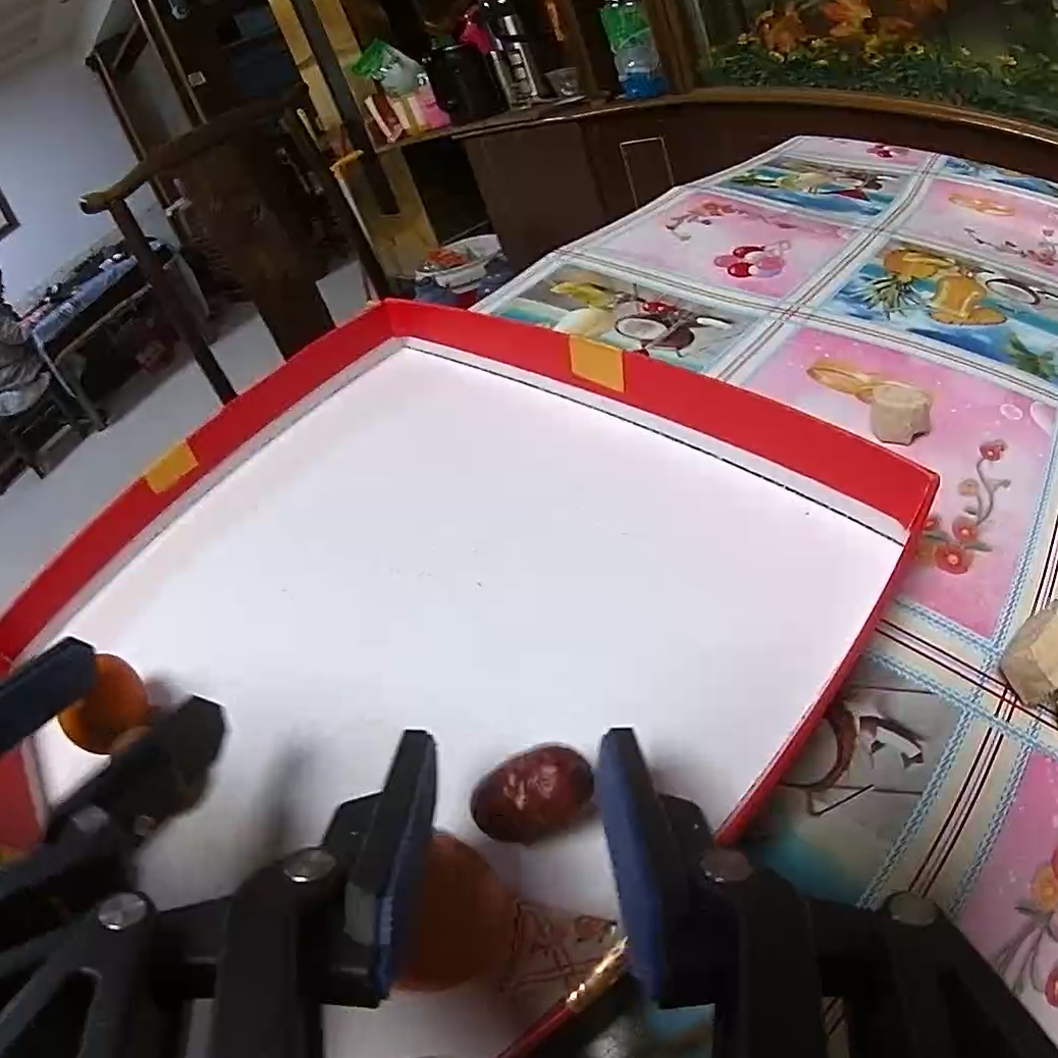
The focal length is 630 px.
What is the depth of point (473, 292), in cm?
161.8
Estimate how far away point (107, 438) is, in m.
2.81
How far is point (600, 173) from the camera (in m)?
1.19
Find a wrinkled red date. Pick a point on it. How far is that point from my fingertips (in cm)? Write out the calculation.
Where the fingertips would meet: at (518, 765), depth: about 12.9 cm
Wrinkled red date: at (533, 792), depth: about 12.3 cm
Forward = object depth - fingertip depth = 12.3 - 12.9 = -0.6 cm
Right of the fingertips: about 0.3 cm
Down from the fingertips: about 0.4 cm
Distance = sqrt(forward^2 + right^2 + down^2) = sqrt((-0.6)^2 + 0.3^2 + 0.4^2) = 0.8 cm
